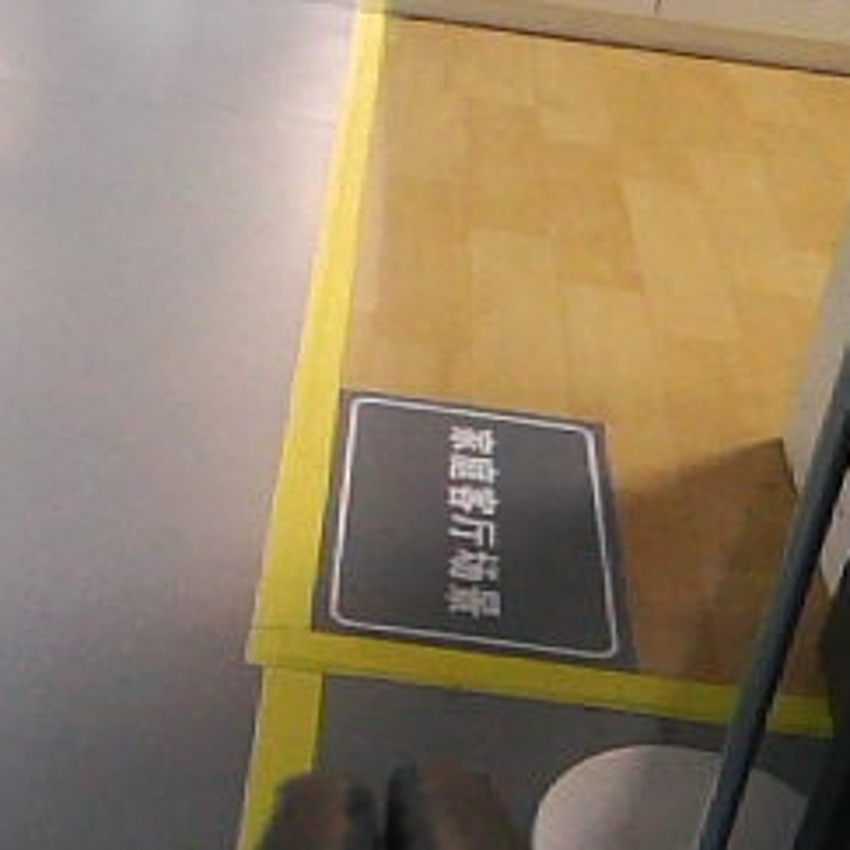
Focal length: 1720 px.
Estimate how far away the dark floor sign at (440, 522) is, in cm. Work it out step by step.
Actual size ≈ 29.6 cm
Endpoints: (334, 509), (618, 545)
Apparent size = √((618 - 334)² + (545 - 509)²) = 286 px
Depth = focal length × actual size / apparent size = 1720 × 29.6 / 286 = 178.0 cm
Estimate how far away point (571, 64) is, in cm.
303.7
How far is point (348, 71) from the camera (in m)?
2.87
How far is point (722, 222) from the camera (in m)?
2.52
